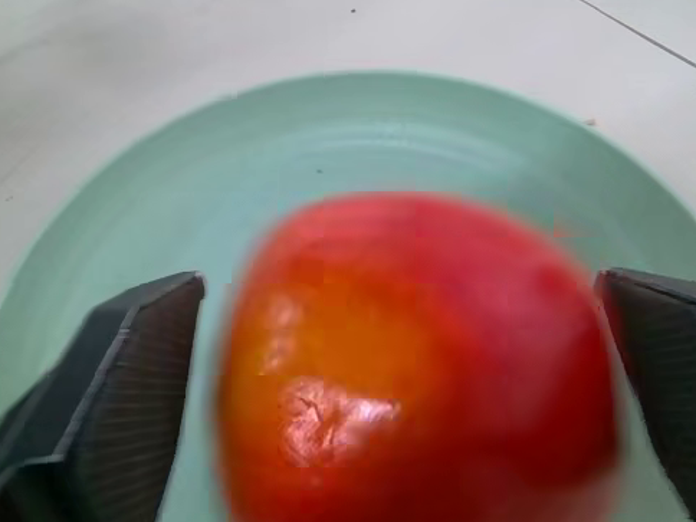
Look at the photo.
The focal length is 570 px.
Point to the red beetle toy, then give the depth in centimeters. I don't see any red beetle toy in this image.
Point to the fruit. [417, 397]
